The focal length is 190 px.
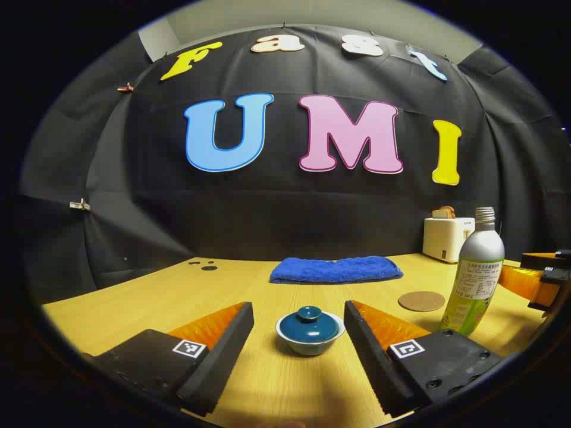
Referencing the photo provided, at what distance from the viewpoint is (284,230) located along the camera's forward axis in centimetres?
62.5

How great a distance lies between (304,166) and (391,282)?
1.508 feet

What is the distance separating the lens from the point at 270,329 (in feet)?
0.782

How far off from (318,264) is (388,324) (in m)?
0.470

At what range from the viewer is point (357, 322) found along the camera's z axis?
10.1cm

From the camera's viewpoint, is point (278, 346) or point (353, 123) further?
point (353, 123)

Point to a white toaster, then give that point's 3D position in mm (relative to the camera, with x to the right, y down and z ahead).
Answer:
[447, 238], at (530, 89, 446)

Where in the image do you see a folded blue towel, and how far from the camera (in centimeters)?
[335, 269], 48.1 centimeters

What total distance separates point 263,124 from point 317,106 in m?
0.202

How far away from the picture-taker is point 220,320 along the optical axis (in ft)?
0.357

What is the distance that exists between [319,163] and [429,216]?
1.606 feet

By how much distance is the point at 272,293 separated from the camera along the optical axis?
39.2 cm

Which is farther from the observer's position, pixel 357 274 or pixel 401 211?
pixel 401 211

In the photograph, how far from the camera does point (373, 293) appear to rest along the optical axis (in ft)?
1.125

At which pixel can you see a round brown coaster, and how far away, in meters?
[422, 301], 0.253 meters

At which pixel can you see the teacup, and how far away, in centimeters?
[310, 340], 14.7 centimeters

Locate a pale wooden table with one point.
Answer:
(157,297)

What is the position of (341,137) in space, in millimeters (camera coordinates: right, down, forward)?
(182, -291, 557)

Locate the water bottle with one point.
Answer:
(476,273)

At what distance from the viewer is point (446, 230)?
0.452 meters

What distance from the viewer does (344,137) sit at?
1.826 feet

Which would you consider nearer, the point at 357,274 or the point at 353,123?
the point at 357,274

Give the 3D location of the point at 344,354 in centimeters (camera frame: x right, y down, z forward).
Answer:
(6.8, 19.6, 16.1)
